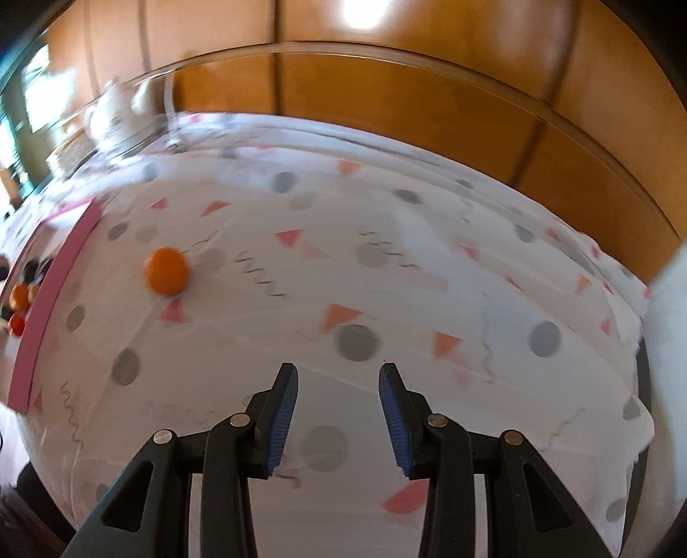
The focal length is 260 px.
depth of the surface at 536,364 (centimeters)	17.1
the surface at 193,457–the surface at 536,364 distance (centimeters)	23.9
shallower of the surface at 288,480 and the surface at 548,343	surface at 288,480
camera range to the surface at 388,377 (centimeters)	10.4
